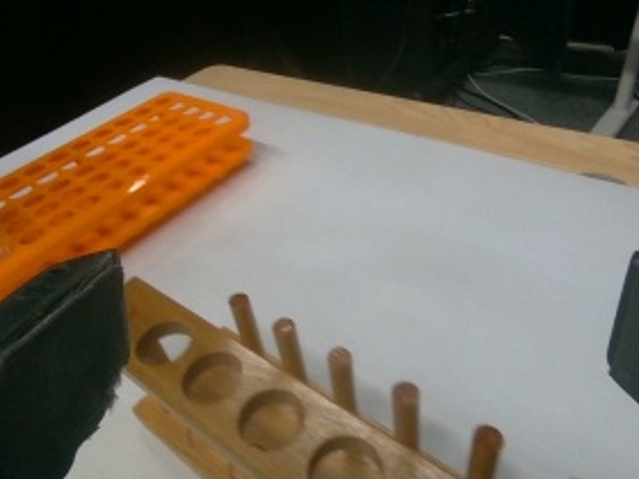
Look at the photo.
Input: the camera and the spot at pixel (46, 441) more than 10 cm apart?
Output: Nope.
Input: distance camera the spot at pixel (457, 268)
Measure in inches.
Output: About 12.7 in from the camera.
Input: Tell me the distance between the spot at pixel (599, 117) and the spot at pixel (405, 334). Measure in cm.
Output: Looks like 164.1 cm.
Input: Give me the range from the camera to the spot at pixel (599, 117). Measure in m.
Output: Maybe 1.611 m.
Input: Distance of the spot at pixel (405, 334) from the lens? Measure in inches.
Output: 11.4 in, roughly.
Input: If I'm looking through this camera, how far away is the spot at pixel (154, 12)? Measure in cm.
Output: Depth: 131.8 cm.
